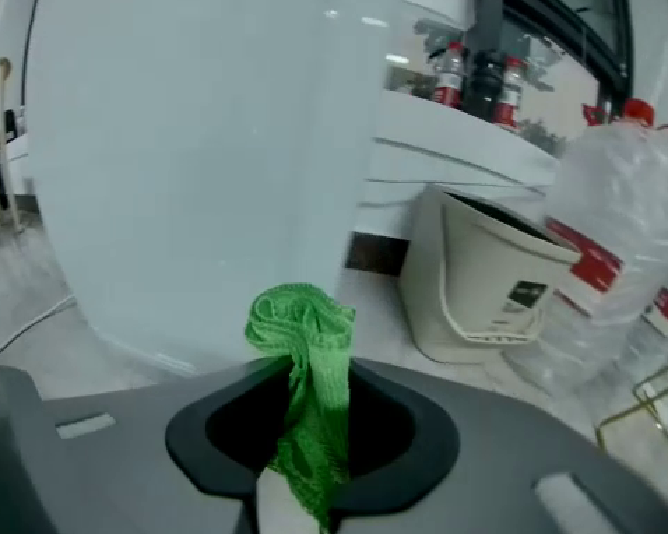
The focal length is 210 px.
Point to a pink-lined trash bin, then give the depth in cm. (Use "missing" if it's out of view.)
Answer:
missing
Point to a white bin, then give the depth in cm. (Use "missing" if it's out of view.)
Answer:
(491, 292), 22 cm
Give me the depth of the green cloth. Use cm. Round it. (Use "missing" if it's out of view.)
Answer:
10
